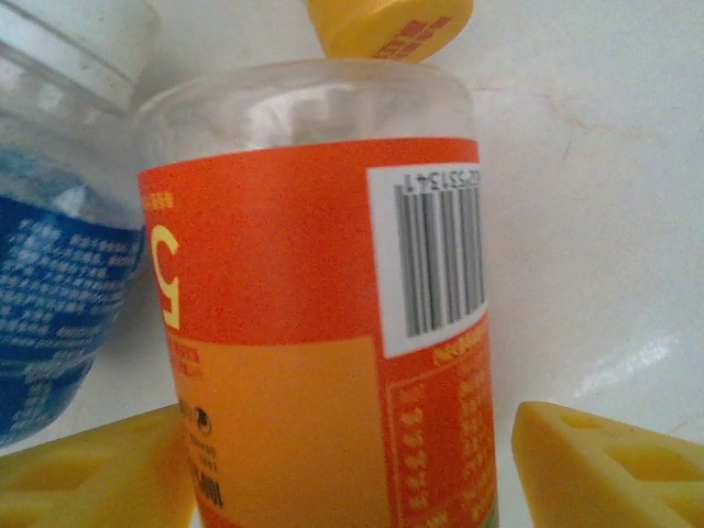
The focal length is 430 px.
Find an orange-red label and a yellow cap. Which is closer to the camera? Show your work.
Orange-red label: pixel (319, 319), depth ≈ 5.5 cm
Yellow cap: pixel (385, 24), depth ≈ 7.5 cm
Comparison: 5.5 < 7.5
Closer: orange-red label
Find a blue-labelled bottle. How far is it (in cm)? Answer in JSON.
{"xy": [55, 253], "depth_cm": 7.5}
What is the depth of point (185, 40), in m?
0.113
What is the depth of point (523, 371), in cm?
11.6
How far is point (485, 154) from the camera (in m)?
0.113
